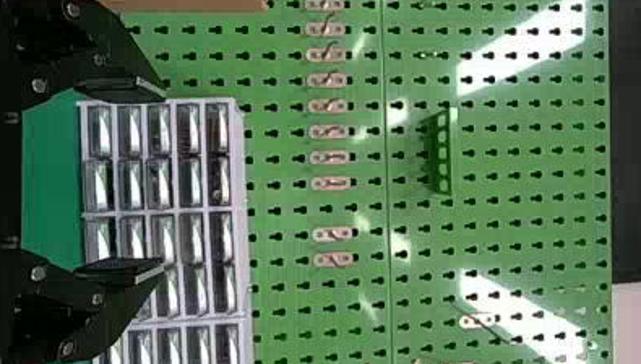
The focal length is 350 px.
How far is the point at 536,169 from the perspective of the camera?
0.801 metres

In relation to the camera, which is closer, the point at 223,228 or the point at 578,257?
the point at 223,228

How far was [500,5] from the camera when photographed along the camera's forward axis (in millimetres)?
786

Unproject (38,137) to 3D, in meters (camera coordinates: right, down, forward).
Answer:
(-0.388, -0.061, 0.469)

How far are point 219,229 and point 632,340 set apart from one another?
3.779 ft

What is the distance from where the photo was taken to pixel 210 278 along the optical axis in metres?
0.566

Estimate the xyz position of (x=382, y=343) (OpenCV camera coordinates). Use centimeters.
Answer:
(13.7, 36.0, 78.0)

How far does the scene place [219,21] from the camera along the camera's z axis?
726mm

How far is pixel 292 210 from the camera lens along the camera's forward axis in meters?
0.747

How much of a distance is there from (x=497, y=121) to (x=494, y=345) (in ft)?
1.687

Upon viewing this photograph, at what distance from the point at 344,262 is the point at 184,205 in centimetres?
36.3

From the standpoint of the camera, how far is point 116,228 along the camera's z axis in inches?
21.55

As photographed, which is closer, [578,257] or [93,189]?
[93,189]

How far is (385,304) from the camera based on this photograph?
77.7cm

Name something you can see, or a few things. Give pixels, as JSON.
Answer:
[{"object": "pale drawers", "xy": [240, 226]}]

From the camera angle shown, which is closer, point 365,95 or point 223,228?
point 223,228

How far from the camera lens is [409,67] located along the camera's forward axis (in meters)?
0.767

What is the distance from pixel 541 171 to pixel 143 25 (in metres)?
0.925
